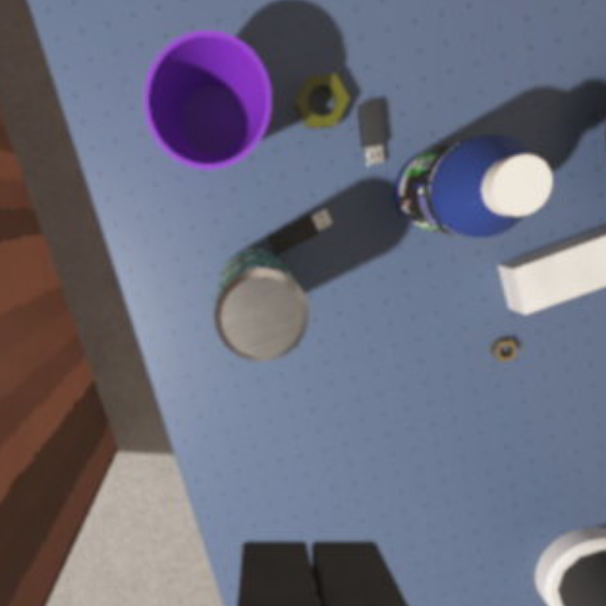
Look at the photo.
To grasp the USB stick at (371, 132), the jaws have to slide right.
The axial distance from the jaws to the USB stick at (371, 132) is 0.358 meters.
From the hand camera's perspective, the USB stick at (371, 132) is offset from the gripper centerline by 0.099 meters up.
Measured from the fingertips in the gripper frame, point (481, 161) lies 0.124 meters right, 0.073 meters up and 0.257 meters forward.
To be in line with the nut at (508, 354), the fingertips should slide 0.207 meters right.
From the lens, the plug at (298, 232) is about 0.420 meters away.
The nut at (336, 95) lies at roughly 0.385 meters from the camera.
